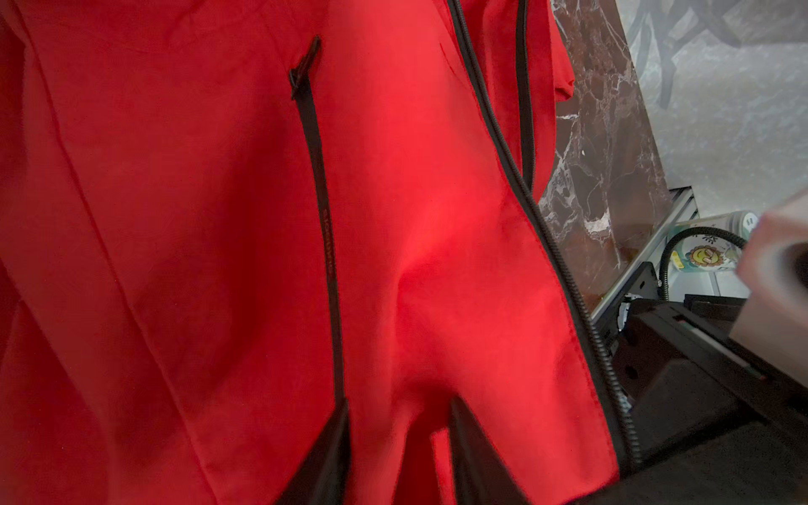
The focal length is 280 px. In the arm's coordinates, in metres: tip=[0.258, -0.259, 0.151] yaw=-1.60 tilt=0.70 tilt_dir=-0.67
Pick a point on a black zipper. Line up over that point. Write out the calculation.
Black zipper: pixel (604, 377)
Spot straight below the gripper: (400, 415)
Offset right in the image ≈ 0.065 m
Offset up in the image ≈ 0.010 m
Image right, in the arm's axes = (cos(yaw), sin(yaw)) = (cos(-1.60), sin(-1.60)) = (-0.029, -1.000)
Image up, in the arm's axes = (-sin(yaw), cos(yaw)) = (1.000, -0.029)
Move = offset right × image right + offset up × image up = 0.065 × (-0.029, -1.000) + 0.010 × (1.000, -0.029) = (0.008, -0.065) m
Goal = tip + move = (0.258, -0.259) + (0.008, -0.065) = (0.266, -0.324) m
Distance to move = √(0.008² + (-0.065)²) = 0.065 m
Lined up before moving (within 0.02 m)? 0.065 ≥ 0.02, so no
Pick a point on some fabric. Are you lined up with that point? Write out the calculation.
Fabric: pixel (166, 383)
Spot straight below the gripper: (400, 415)
Offset right in the image ≈ -0.079 m
Offset up in the image ≈ -0.002 m
Image right, in the arm's axes = (cos(yaw), sin(yaw)) = (cos(-1.60), sin(-1.60)) = (-0.029, -1.000)
Image up, in the arm's axes = (-sin(yaw), cos(yaw)) = (1.000, -0.029)
Move = offset right × image right + offset up × image up = -0.079 × (-0.029, -1.000) + (-0.002) × (1.000, -0.029) = (0.000, 0.079) m
Goal = tip + move = (0.258, -0.259) + (0.000, 0.079) = (0.258, -0.180) m
Distance to move = √(0.000² + 0.079²) = 0.079 m
Lined up (within 0.02 m)? 0.079 ≥ 0.02, so no
